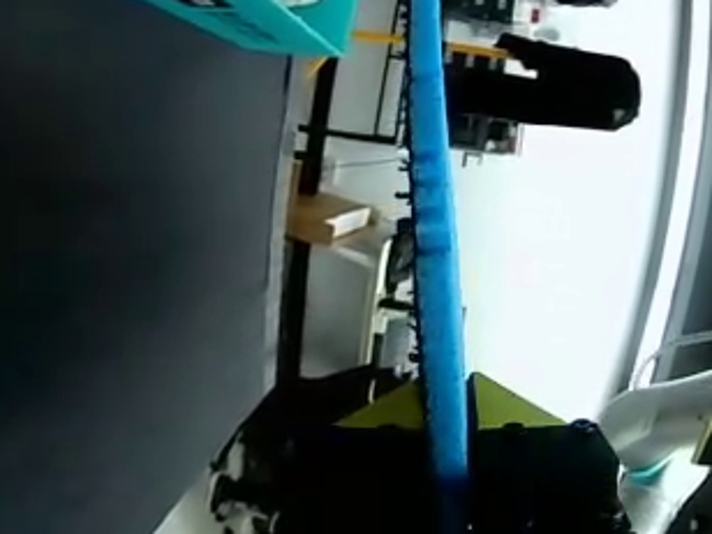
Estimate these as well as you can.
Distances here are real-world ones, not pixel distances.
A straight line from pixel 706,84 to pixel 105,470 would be 325.5 cm long.
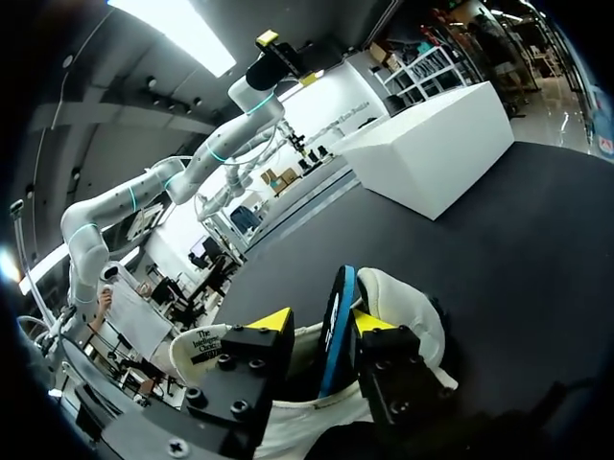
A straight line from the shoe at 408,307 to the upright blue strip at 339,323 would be 4.4 cm long.
